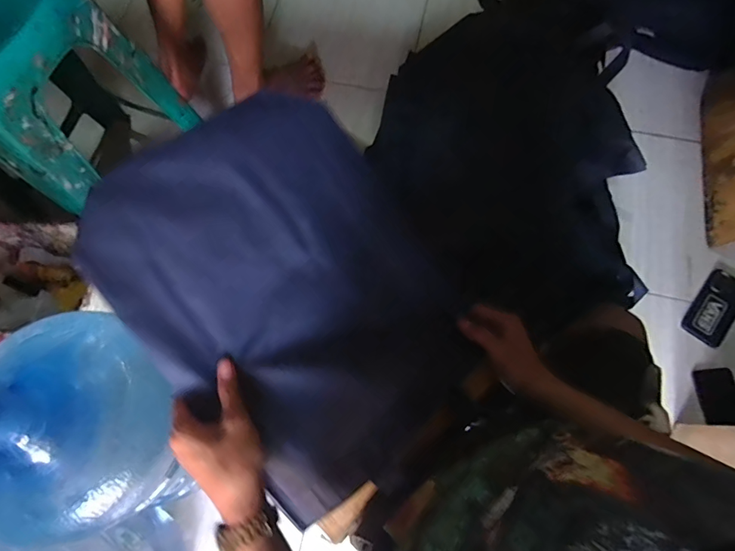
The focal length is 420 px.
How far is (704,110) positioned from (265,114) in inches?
44.09

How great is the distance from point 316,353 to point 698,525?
1.094ft

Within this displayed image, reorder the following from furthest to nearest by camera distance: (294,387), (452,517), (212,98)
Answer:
(212,98) > (294,387) > (452,517)

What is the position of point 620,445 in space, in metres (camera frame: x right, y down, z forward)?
(0.216, 0.145, 0.363)

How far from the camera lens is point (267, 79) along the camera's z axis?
100.8 cm

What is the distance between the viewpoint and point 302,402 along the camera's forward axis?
44.5 centimetres

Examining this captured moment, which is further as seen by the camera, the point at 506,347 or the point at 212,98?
the point at 212,98

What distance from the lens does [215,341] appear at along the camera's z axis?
0.427m

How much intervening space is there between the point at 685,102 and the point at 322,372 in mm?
1140

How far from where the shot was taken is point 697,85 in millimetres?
1050

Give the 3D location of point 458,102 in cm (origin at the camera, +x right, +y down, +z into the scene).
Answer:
(19.7, -37.7, 92.2)

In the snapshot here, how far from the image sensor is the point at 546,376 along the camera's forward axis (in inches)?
18.89

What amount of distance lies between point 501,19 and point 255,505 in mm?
1015

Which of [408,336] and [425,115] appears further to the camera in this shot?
[425,115]

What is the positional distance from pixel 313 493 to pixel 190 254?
27.0 cm

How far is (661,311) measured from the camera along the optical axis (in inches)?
34.84

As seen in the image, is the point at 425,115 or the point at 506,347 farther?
the point at 425,115

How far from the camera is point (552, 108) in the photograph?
34.43 inches

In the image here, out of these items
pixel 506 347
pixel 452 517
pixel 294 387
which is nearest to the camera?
pixel 452 517

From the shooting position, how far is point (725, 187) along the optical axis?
0.905 m

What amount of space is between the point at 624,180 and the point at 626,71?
30.8 centimetres

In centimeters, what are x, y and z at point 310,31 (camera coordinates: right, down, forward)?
(-16.2, -69.0, 119.2)

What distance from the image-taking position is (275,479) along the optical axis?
430 mm
